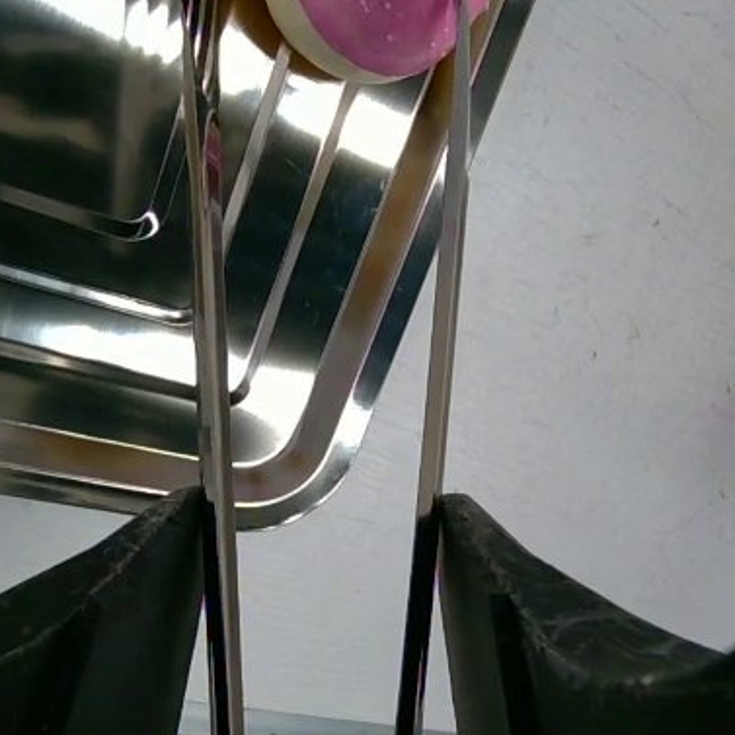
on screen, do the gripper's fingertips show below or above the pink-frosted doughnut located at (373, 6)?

Below

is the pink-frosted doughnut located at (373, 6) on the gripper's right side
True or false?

True

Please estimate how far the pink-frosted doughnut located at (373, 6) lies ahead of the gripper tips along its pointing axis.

0.127 metres

